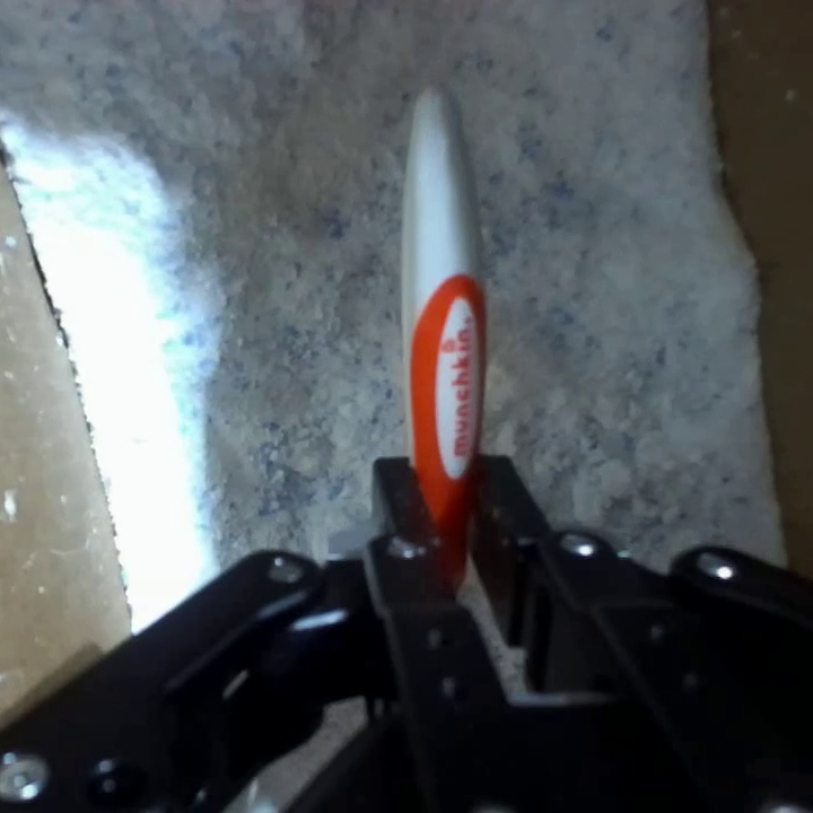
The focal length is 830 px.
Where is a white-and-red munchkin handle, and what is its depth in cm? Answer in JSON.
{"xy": [445, 340], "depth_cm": 15.0}
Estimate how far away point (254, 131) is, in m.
0.188
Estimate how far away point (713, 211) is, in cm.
18.4
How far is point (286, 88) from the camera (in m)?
0.184
